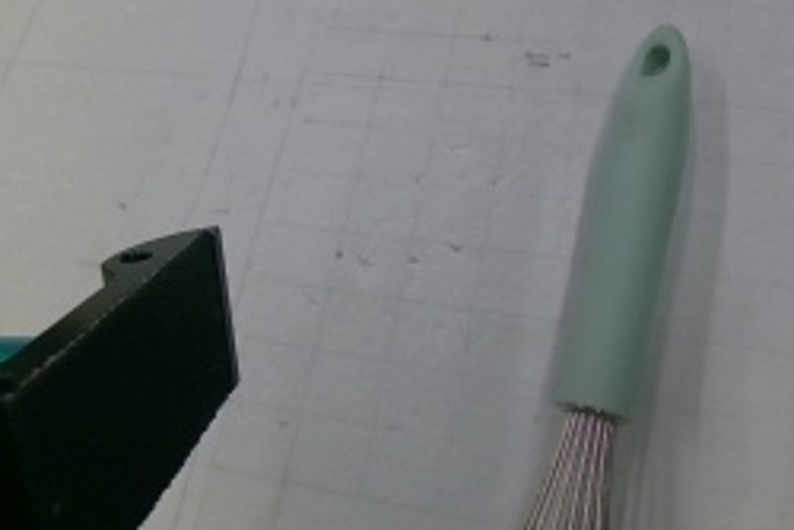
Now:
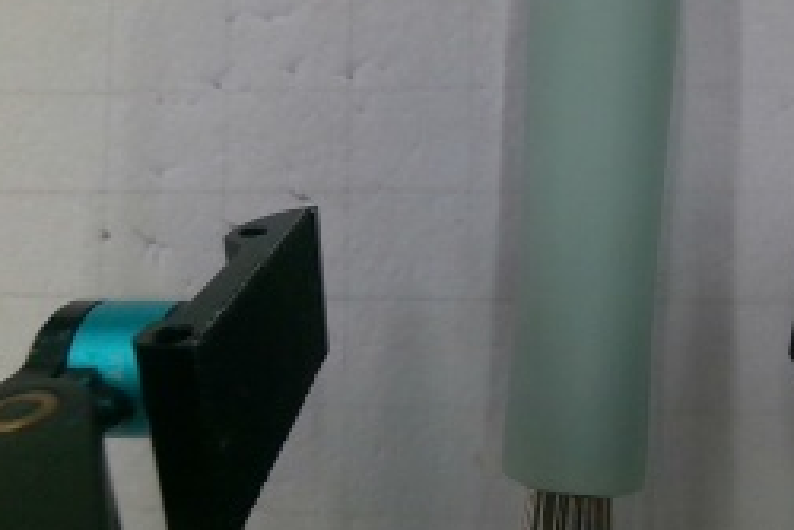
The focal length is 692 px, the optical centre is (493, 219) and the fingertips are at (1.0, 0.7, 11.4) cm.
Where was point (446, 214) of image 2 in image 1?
[538, 268]
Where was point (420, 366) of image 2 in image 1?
[510, 355]
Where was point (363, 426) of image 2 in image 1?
[469, 388]
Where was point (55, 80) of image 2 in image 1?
[329, 168]
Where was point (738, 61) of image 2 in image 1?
[724, 202]
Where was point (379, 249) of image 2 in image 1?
[496, 283]
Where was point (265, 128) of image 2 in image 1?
[441, 207]
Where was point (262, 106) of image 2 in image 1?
[442, 195]
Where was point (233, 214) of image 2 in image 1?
[414, 253]
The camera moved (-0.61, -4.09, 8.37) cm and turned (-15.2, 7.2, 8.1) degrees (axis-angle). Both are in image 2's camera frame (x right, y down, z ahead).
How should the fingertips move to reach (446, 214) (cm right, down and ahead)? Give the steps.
Same point in image 1: (538, 268)
Lens distortion: small
With the camera's turn undone = (538, 268) rotated by (15.2, -7.2, -8.1) degrees = (444, 82)
Disparity in y = 82 - 214 = -132 px
Pixels from centre = 82 - 219 = -137 px
Depth = (focal length · move down - pixels from centre · move ahead) / disparity = (692 · (-4.09) - (-137) · 8.37) / (-132) = (-2830.28 - (-1146.69)) / (-132) = -1683.59 / (-132) = 12.8 cm
Right of the camera = (x - centre x) · depth / focal length = (446 - 493) · 12.8 / 692 = -0.9 cm
Down from the camera = (y - centre y) · depth / focal length = (214 - 219) · 12.8 / 692 = -0.1 cm
Offset = (right, down, depth) - fingertips = (-0.9, -0.1, 12.8) - (1.0, 0.7, 11.4) = (-1.9, -0.8, 1.4) cm
Is that point where the fingertips would close? no
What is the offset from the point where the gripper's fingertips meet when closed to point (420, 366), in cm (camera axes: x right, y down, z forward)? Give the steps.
Same point in image 1: (510, 355)
Lens distortion: small
With the camera's turn undone = (510, 355) rotated by (15.2, -7.2, -8.1) degrees = (429, 173)
Disparity in y = 173 - 366 = -193 px
Pixels from centre = 173 - 219 = -46 px
Depth = (focal length · move down - pixels from centre · move ahead) / disparity = (692 · (-4.09) - (-46) · 8.37) / (-193) = (-2830.28 - (-385.02)) / (-193) = -2445.26 / (-193) = 12.7 cm
Right of the camera = (x - centre x) · depth / focal length = (420 - 493) · 12.7 / 692 = -1.3 cm
Down from the camera = (y - centre y) · depth / focal length = (366 - 219) · 12.7 / 692 = 2.7 cm
Offset = (right, down, depth) - fingertips = (-1.3, 2.7, 12.7) - (1.0, 0.7, 11.4) = (-2.3, 2.0, 1.3) cm
Is that point where the fingertips would close? no
